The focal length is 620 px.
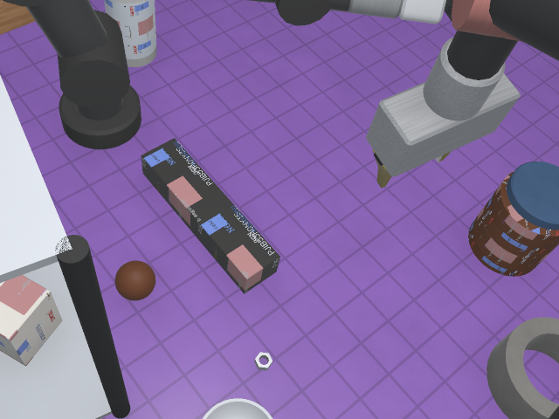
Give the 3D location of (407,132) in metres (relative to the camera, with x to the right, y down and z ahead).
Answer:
(0.112, -0.067, 0.547)

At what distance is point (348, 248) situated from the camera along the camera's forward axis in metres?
0.746

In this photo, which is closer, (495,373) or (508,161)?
(495,373)

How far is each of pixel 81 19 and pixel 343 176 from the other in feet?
1.195

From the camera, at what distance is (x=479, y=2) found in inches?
16.84

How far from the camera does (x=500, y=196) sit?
2.263ft

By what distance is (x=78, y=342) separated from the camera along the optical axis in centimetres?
63.4

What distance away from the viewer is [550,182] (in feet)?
2.242

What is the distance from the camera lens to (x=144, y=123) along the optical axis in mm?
810

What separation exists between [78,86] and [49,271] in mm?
206

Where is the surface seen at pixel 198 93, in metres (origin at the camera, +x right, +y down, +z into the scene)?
(-0.110, -0.158, 0.850)

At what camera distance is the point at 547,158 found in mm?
866

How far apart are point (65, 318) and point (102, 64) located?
0.273m

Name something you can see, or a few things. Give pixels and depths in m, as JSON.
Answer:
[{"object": "nut", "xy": [265, 356], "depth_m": 0.654}, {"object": "ball", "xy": [134, 280], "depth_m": 0.644}, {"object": "jar", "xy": [527, 218], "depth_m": 0.665}]

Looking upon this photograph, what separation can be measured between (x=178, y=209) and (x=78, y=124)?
0.165 m

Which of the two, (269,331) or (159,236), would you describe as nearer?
(269,331)

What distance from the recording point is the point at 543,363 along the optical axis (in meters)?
0.696

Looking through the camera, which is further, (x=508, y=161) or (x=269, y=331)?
(x=508, y=161)
